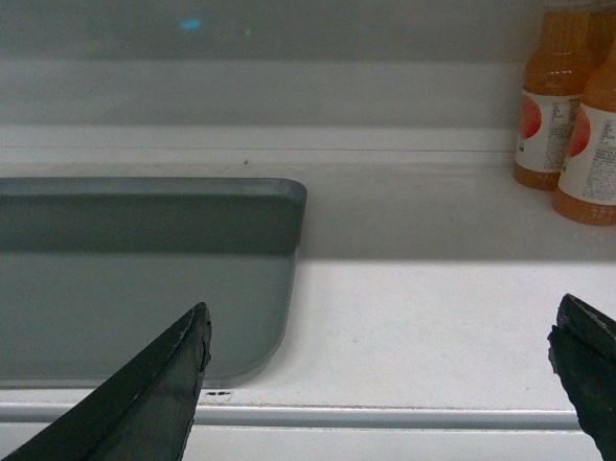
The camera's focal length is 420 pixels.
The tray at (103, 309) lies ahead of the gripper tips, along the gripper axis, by 5 inches.
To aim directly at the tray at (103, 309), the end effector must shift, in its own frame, down.
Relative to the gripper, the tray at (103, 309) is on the left.
